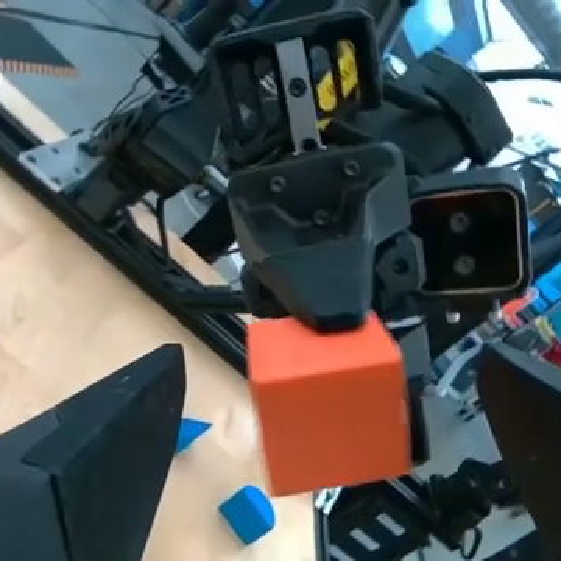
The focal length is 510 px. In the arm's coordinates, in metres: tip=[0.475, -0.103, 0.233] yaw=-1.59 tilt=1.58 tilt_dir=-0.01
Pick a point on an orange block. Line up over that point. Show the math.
Orange block: at (328, 379)
Going straight down, the gripper lands at: (328, 373)
Error right in the picture ≈ -0.003 m
Error up in the picture ≈ -0.008 m
Picture right, in the arm's axes = (cos(yaw), sin(yaw)) = (cos(-1.59), sin(-1.59)) = (-0.019, -1.000)
Picture up, in the arm's axes = (-sin(yaw), cos(yaw)) = (1.000, -0.019)
Move = error right × picture right + error up × picture up = -0.003 × (-0.019, -1.000) + (-0.008) × (1.000, -0.019) = (-0.008, 0.003) m
Goal = tip + move = (0.475, -0.103) + (-0.008, 0.003) = (0.467, -0.100) m
Distance to move = √((-0.008)² + 0.003²) = 0.009 m
Lined up to begin with (within 0.02 m)? 0.009 < 0.02, so yes
